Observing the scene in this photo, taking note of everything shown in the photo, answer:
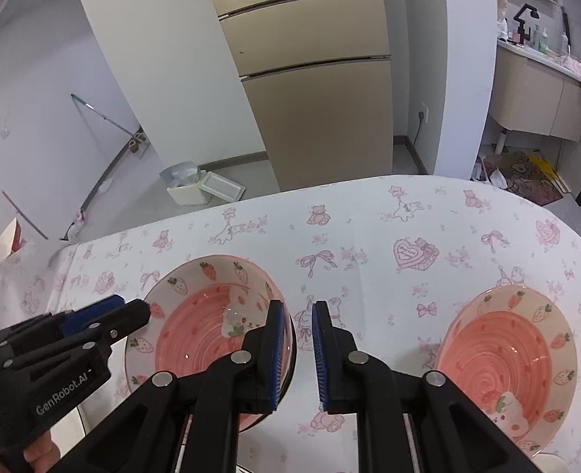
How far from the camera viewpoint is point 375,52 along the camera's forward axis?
2.066ft

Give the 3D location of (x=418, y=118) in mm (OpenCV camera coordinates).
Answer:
(665, -619, 1109)

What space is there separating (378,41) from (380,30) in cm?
4.3

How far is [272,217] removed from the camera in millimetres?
283

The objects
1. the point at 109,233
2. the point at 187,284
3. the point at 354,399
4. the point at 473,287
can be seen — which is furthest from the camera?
the point at 109,233

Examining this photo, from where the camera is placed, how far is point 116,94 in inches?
84.74

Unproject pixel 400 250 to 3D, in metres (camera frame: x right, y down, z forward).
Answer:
(0.101, 0.013, 0.222)

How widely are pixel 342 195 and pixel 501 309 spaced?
7.93 inches

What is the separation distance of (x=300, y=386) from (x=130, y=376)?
0.12m

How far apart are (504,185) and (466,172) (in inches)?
12.48

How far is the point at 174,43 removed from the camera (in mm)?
960

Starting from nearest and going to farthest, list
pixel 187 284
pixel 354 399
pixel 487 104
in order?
pixel 354 399, pixel 187 284, pixel 487 104

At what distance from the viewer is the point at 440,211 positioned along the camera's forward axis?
23.6cm

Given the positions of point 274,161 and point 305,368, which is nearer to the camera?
point 305,368

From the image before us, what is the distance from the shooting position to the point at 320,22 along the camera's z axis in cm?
56.7

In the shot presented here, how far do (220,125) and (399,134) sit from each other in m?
1.09

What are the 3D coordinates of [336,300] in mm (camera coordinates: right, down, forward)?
(39, 54, 207)

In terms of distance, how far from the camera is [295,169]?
3.439 feet

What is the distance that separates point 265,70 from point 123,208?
1.62 metres

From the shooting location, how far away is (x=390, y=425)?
0.05 metres

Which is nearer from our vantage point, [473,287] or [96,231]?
[473,287]

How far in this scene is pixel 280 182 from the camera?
1113 mm

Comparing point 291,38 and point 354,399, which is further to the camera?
point 291,38
